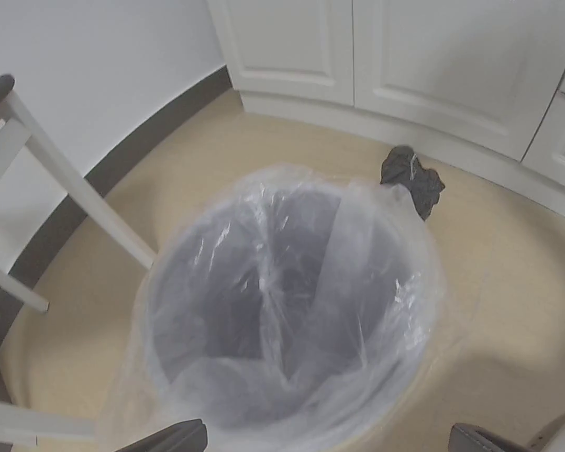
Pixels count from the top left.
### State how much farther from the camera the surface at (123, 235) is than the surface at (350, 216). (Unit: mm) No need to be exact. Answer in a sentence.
Along the optical axis, the surface at (123, 235) is offset behind the surface at (350, 216) by 238 mm.

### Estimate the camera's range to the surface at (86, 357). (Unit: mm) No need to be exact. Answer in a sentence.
The distance from the camera to the surface at (86, 357) comes out to 466 mm.

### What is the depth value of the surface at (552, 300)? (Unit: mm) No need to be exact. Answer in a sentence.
Seen from the camera, the surface at (552, 300) lies at a depth of 336 mm.

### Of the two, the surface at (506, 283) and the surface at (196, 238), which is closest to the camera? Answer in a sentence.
Comparing how far the surface at (506, 283) and the surface at (196, 238) are from the camera, the nearer is the surface at (196, 238).

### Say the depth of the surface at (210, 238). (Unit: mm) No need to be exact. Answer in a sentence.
From the viewpoint of this photo, the surface at (210, 238) is 257 mm away.

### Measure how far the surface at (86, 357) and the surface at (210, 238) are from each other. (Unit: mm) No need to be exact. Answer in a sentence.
The vector from the surface at (86, 357) to the surface at (210, 238) has a length of 478 mm.

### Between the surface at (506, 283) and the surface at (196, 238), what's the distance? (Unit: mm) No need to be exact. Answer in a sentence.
The distance from the surface at (506, 283) to the surface at (196, 238) is 505 mm.

